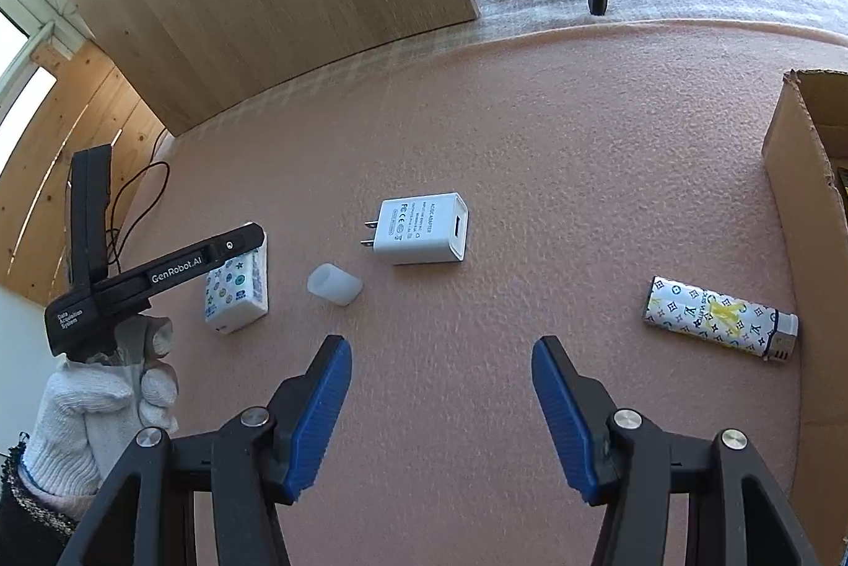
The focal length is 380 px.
the white plug-in charger maximum length: 2 in
viewer distance to the small white cylinder seen at (329, 283): 8 in
